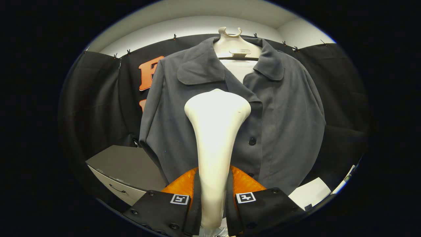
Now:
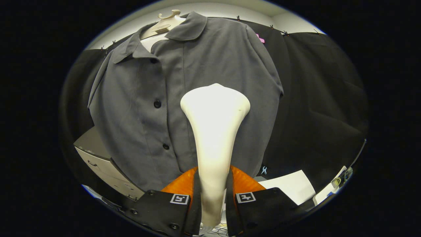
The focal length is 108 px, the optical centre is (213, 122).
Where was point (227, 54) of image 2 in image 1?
[299, 98]
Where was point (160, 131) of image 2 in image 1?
[253, 163]
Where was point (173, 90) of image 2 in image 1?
[269, 128]
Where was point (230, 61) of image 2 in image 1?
[301, 104]
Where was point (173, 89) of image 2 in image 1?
[269, 127]
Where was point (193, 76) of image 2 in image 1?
[283, 116]
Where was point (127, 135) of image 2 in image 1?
hidden
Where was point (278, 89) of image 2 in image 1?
[324, 123]
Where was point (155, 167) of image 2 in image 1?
hidden
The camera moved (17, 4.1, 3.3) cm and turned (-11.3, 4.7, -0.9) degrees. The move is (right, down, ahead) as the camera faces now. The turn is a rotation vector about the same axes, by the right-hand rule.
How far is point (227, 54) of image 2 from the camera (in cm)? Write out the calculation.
In image 1: (299, 98)
Lens distortion: too large to triangulate
Depth ~ 15.9 cm
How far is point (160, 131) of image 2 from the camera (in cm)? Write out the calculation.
In image 1: (253, 163)
Lens distortion: too large to triangulate
Depth ~ 19.4 cm
